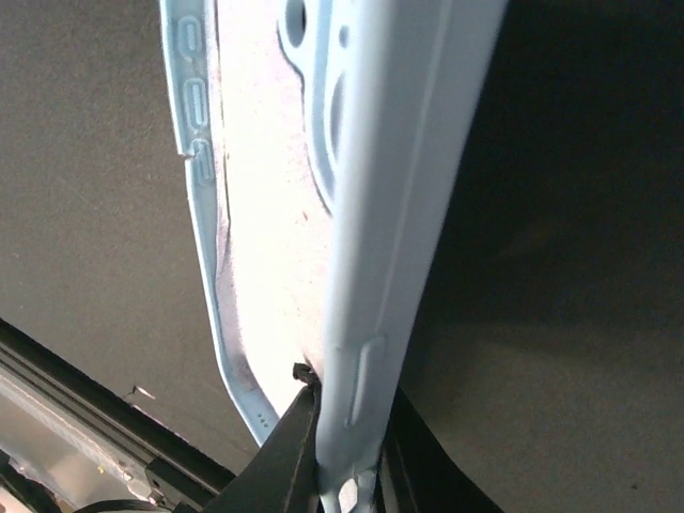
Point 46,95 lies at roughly 12.8 centimeters from the camera.
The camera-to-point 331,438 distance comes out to 6.5 centimeters.
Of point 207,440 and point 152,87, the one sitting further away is point 207,440.
